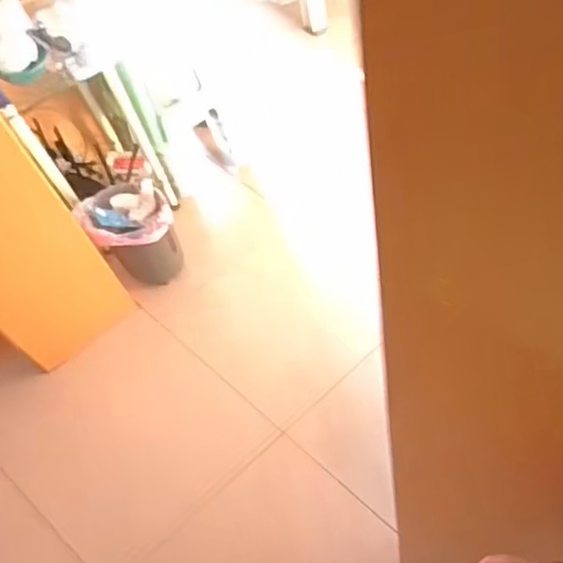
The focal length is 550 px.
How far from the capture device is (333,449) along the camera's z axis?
1.525m

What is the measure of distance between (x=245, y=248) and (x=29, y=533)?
1.037 metres

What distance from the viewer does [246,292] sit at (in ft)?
6.462

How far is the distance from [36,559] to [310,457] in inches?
30.01

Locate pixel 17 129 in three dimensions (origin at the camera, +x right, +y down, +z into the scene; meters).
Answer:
(-0.600, -0.327, 1.680)

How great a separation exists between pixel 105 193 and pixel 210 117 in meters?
0.438

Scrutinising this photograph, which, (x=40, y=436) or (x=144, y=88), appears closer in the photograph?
(x=40, y=436)

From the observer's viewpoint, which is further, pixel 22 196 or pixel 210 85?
pixel 210 85

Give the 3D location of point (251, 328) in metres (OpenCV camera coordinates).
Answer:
(-0.083, 0.179, 1.966)

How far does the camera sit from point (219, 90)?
2028 millimetres

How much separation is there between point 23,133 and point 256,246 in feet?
2.103

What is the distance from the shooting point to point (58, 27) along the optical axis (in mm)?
1954

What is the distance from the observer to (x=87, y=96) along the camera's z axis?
6.973ft

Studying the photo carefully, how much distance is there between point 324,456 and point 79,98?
143.6cm

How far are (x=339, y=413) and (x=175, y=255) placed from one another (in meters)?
0.743

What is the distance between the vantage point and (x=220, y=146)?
213.8 centimetres

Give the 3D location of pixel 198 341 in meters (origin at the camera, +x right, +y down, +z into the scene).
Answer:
(-0.257, 0.226, 1.989)

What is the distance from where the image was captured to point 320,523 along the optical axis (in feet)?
4.438

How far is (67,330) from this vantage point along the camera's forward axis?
1.823 meters

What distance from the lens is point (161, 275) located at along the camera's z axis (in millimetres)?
1969
